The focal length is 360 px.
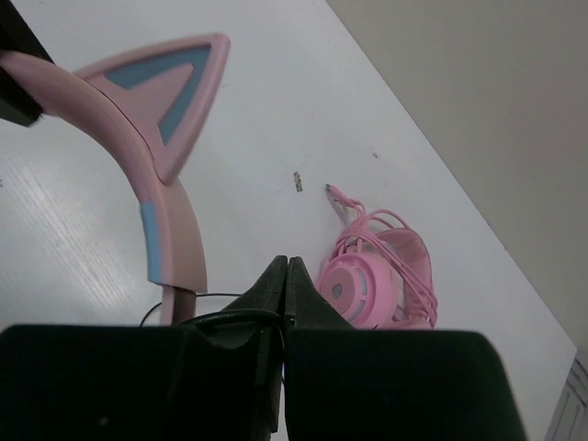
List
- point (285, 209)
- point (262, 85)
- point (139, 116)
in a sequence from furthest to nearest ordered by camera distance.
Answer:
point (262, 85) > point (285, 209) > point (139, 116)

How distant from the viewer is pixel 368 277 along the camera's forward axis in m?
0.40

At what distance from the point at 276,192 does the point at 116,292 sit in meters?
0.23

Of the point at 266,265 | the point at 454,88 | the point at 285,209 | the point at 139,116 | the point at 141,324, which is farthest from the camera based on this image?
the point at 454,88

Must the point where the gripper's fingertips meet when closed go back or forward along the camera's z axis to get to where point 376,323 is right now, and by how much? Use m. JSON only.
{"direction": "forward", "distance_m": 0.236}

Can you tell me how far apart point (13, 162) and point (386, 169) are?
1.650 ft

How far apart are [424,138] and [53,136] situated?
0.59 m

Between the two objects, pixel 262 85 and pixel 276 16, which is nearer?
pixel 262 85

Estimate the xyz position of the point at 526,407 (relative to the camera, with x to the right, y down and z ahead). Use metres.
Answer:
(0.360, 0.304, 0.572)

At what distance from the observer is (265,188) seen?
490 mm

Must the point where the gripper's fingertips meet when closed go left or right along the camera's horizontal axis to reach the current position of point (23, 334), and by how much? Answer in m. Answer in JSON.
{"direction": "left", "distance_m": 0.020}

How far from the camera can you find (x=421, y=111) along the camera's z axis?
2.201 feet

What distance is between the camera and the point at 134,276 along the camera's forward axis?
0.38 metres

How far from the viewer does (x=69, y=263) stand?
0.36 metres

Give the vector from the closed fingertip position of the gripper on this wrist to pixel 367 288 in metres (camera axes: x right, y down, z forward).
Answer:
(0.077, 0.058, 0.242)

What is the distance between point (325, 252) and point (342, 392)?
47.0 centimetres

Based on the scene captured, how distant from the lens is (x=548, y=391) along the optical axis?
60.6 cm

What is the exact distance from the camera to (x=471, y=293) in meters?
0.60

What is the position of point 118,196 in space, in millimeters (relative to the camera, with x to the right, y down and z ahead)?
(-206, -24, 401)

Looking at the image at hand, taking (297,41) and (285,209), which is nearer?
(285,209)

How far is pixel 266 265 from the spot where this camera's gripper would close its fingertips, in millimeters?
308

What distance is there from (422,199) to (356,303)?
0.31 metres

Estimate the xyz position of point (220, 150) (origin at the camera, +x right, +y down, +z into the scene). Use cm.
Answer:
(-10.9, -9.0, 47.8)

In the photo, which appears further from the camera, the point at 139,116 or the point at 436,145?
the point at 436,145

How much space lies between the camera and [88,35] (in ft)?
1.48

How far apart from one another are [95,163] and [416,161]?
1.669ft

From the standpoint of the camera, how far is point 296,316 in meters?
0.08
